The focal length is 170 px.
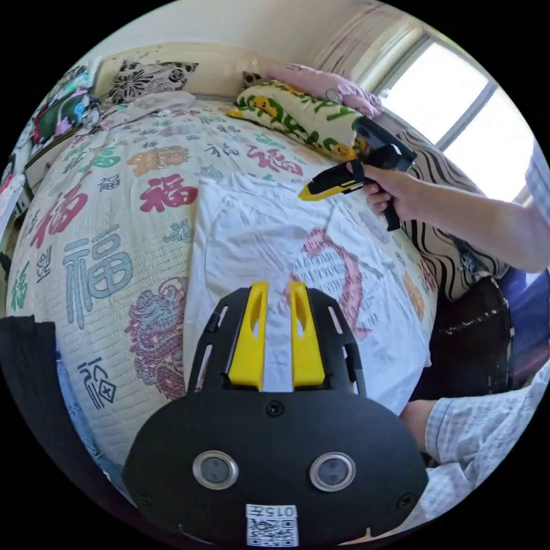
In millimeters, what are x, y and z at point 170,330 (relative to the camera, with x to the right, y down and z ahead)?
(-135, 70, 182)

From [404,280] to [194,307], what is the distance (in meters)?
0.618

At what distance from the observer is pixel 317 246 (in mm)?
350

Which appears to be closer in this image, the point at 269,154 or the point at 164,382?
the point at 164,382

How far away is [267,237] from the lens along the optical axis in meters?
0.309

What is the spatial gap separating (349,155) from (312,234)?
83.3 centimetres

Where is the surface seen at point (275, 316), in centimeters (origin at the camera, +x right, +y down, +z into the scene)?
(0.0, 6.1, 23.8)

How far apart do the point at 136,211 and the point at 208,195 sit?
5.93 inches

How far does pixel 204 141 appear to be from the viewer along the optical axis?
42.7cm

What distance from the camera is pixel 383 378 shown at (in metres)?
0.250

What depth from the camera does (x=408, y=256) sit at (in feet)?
2.041

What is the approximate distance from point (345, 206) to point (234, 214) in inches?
15.99

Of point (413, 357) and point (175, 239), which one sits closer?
point (175, 239)

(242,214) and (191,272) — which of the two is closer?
(191,272)

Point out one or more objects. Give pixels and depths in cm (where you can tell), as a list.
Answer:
- bedspread (100, 267)
- white short sleeve shirt (247, 237): 29.3 cm
- striped cushion (454, 249)

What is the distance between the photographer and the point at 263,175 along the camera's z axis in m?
0.414

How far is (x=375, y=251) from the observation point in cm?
45.2

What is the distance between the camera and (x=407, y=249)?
0.663 metres
